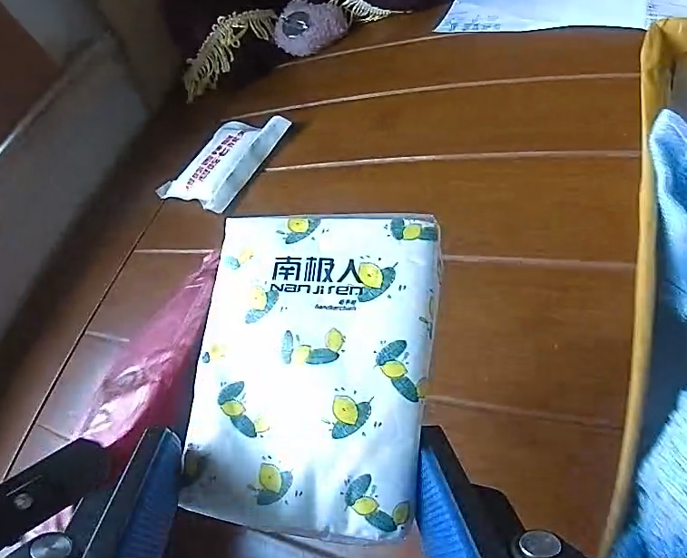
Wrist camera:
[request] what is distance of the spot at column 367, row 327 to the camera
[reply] Depth: 11.6 cm.
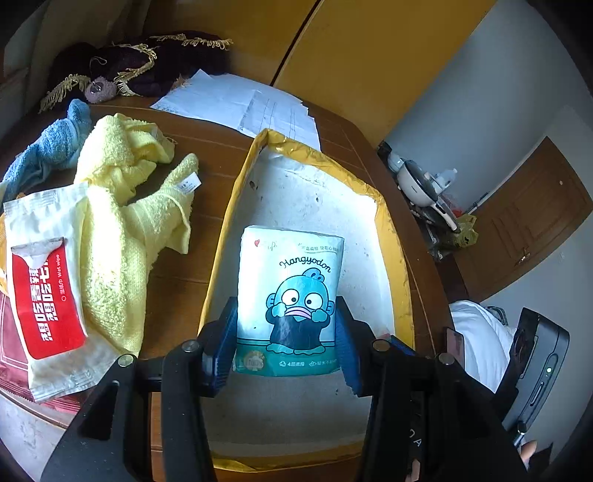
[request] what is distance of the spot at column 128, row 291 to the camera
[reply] Depth: 10.1 cm.
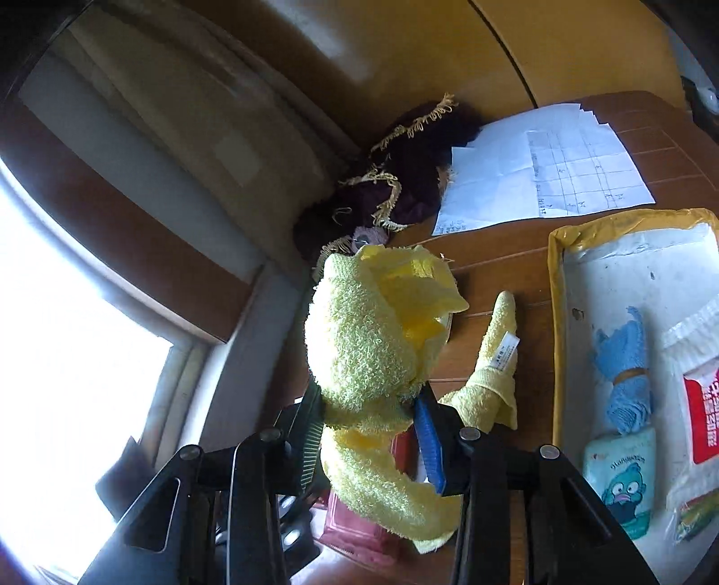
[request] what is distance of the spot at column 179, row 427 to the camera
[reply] Depth: 35.4 cm.
